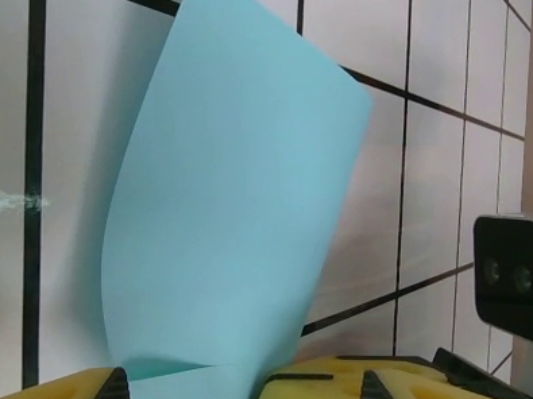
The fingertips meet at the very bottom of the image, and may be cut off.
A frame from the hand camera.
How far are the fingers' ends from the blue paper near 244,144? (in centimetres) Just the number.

8.9

